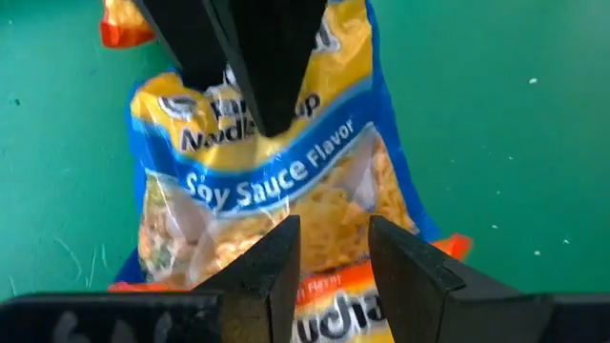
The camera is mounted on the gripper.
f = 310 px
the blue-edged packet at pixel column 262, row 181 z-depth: 0.12 meters.
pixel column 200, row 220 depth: 0.12 meters.
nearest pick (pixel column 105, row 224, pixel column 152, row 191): Pixel column 152, row 191.
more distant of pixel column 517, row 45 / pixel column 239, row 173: Pixel column 517, row 45.
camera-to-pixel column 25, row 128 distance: 0.17 meters.
